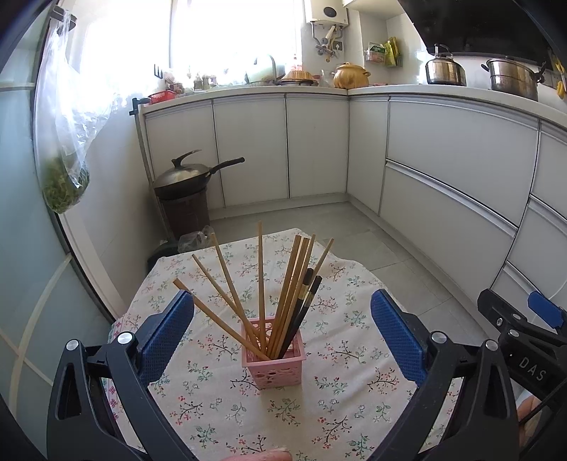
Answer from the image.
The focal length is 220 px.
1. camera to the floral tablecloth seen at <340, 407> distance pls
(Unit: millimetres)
237
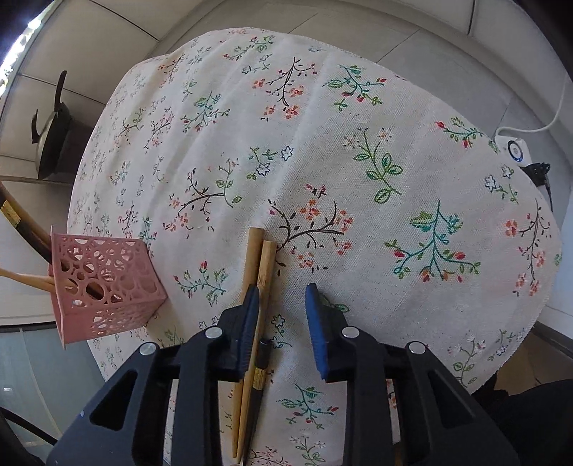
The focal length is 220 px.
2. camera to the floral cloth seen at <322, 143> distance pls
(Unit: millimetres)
123
